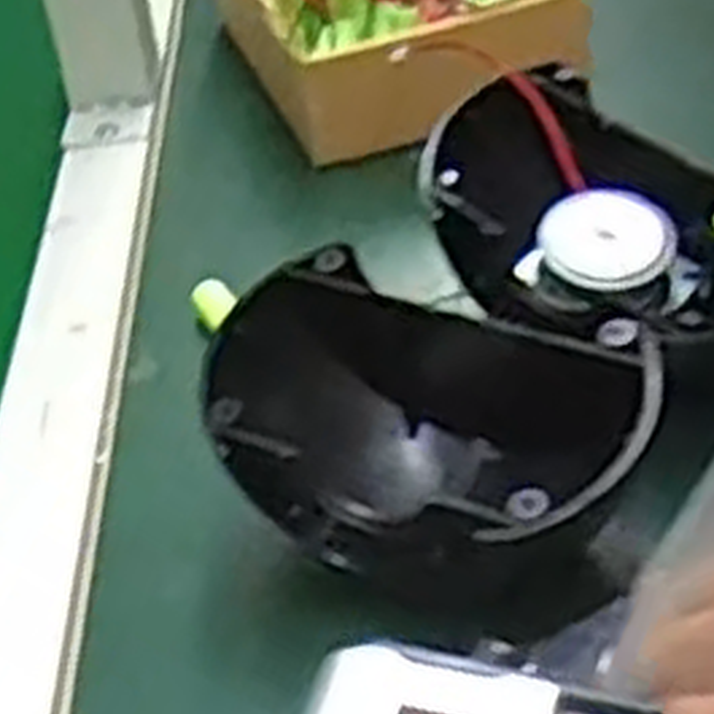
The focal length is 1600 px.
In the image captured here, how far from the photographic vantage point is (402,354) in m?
0.548

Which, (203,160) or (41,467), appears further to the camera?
(203,160)

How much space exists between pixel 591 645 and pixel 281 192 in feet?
1.014

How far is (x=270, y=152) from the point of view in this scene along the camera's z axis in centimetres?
71.5

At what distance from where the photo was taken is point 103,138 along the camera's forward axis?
2.396 ft

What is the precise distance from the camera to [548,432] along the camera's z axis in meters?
0.510

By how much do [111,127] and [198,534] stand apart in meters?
0.277

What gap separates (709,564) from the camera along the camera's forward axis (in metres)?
0.387

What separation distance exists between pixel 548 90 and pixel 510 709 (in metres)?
0.333

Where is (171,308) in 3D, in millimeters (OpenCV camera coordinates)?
(-74, -19, 632)

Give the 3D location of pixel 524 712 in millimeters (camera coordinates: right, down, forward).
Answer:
(28, 59, 273)

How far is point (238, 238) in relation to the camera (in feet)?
2.166

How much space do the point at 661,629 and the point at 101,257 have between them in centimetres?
33.9

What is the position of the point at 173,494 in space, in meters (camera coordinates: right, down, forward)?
(-0.061, 0.046, 0.539)

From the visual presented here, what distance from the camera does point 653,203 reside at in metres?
0.553

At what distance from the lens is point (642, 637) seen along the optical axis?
1.310ft

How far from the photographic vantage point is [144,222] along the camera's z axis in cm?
68.7

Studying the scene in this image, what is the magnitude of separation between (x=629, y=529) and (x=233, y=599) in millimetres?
125

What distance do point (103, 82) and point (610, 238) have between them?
0.987ft

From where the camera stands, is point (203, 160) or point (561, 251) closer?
point (561, 251)
